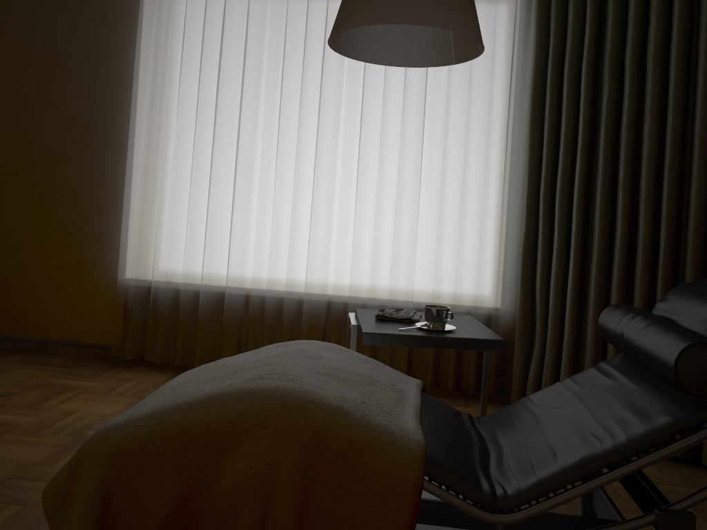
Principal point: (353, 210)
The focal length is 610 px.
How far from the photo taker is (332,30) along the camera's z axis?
5.61 feet

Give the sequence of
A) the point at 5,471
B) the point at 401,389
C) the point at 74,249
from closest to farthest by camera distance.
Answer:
the point at 401,389 < the point at 5,471 < the point at 74,249

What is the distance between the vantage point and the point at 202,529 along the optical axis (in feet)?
4.56

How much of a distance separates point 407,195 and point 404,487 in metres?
1.99

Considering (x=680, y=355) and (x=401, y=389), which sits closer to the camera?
(x=680, y=355)

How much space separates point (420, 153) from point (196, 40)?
1.37 meters

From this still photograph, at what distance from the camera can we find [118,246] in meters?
3.44

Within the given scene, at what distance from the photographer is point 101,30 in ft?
11.4

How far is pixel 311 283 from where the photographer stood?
3213 mm

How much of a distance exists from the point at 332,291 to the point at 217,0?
170 cm

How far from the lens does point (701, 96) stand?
2439 millimetres

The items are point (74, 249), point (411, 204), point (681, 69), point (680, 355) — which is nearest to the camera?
point (680, 355)

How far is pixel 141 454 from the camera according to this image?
140 centimetres

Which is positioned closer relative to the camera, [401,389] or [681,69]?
[401,389]

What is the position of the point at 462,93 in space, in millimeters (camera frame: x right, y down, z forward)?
(571, -609, 3181)

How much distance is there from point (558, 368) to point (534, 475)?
156 cm

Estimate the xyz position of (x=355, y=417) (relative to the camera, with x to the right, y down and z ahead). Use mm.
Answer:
(4, 471, 1385)

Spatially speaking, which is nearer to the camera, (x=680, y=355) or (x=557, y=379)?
(x=680, y=355)

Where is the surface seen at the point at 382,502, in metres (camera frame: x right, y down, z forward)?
(0.06, 0.64, 1.33)

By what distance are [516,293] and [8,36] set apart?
3.20 meters

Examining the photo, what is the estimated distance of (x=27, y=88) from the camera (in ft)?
11.5

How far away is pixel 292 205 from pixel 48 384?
147 cm

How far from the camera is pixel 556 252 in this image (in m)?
2.85
